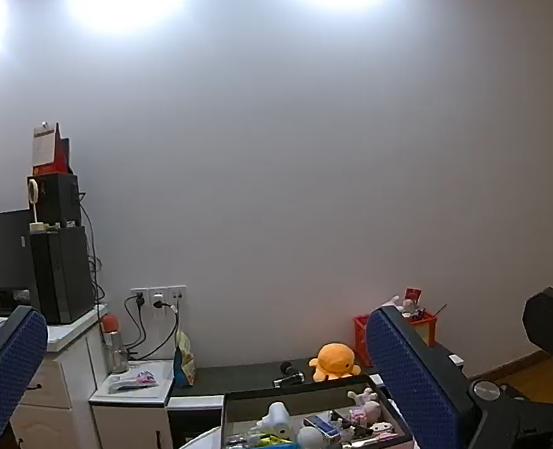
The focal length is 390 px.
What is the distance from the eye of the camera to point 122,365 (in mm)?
1454

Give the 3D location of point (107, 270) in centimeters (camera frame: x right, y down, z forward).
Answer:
(-73.4, 21.0, 156.3)

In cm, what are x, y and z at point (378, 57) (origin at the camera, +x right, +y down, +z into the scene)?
(51.4, -77.2, 166.3)

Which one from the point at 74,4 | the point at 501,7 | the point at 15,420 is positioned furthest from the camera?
the point at 501,7

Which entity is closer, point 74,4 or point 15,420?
point 15,420

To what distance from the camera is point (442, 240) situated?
1.714 metres

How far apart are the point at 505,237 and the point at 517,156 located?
0.431 meters

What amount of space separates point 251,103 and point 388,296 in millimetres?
1056

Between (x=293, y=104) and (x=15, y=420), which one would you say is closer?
(x=15, y=420)

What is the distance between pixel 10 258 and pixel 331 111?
5.084ft

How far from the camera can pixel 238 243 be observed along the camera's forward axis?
161.6cm

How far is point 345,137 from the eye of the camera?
65.03 inches

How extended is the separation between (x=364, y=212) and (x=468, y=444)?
164.4 centimetres

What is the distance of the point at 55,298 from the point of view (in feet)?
4.006

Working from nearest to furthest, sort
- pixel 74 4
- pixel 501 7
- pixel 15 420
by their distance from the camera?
pixel 15 420 < pixel 74 4 < pixel 501 7

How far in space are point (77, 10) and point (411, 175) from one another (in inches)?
71.08

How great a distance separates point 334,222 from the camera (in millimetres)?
1656

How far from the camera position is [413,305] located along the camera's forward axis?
1.623 m

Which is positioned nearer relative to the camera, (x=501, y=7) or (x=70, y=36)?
(x=70, y=36)

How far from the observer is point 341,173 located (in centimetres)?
165.4

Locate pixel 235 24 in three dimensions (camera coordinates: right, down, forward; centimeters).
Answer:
(-15.8, -91.7, 159.0)

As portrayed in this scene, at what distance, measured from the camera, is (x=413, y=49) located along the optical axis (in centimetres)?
168.1

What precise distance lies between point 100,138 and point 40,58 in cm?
56.9
